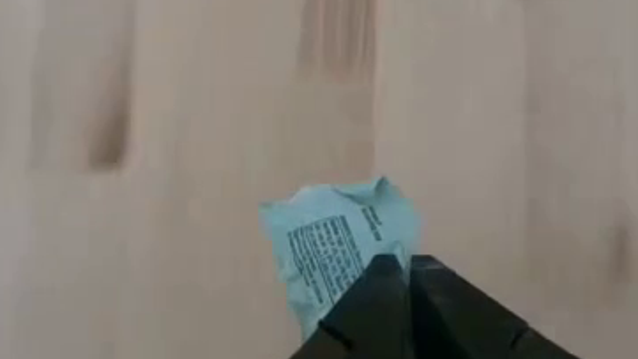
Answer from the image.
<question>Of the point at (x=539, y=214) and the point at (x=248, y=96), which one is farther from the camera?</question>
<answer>the point at (x=248, y=96)</answer>
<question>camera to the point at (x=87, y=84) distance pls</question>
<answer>8.9 in</answer>
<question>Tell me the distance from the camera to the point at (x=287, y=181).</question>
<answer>7.6 in</answer>
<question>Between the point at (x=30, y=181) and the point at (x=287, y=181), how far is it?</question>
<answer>4.3 in</answer>
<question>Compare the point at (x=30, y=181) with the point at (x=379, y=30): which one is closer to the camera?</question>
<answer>the point at (x=379, y=30)</answer>
